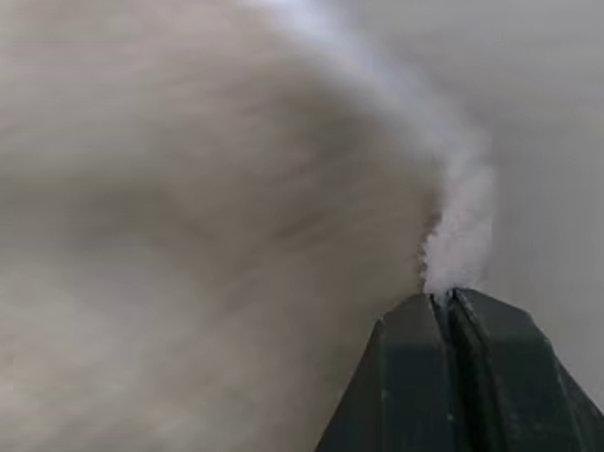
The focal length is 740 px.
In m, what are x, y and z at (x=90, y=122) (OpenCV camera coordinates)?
(-0.030, -0.015, 0.108)

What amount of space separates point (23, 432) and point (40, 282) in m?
0.02

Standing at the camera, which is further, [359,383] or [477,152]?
[477,152]

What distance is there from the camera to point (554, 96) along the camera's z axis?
0.366 ft

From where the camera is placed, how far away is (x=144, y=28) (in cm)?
11.4

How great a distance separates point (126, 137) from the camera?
0.11 metres

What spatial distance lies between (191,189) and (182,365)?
0.94 inches

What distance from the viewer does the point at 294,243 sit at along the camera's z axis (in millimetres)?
99

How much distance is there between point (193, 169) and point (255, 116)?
1.1cm

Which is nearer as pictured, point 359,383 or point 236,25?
point 359,383

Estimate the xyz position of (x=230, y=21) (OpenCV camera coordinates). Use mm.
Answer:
(-10, -31, 112)

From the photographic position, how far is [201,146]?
0.10m

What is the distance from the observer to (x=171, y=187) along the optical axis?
102mm

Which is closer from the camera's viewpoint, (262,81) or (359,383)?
(359,383)

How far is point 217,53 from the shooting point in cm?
10.9

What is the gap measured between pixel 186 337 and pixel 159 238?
0.01 m

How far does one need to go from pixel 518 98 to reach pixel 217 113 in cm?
4.5

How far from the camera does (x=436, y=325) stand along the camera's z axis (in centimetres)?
8.2

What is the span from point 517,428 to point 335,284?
3.7cm

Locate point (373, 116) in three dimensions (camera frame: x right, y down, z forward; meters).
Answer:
(0.010, -0.016, 0.105)

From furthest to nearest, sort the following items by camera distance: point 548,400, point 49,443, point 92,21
point 92,21, point 49,443, point 548,400

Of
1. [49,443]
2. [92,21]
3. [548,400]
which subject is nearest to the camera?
[548,400]

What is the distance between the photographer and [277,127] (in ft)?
0.34
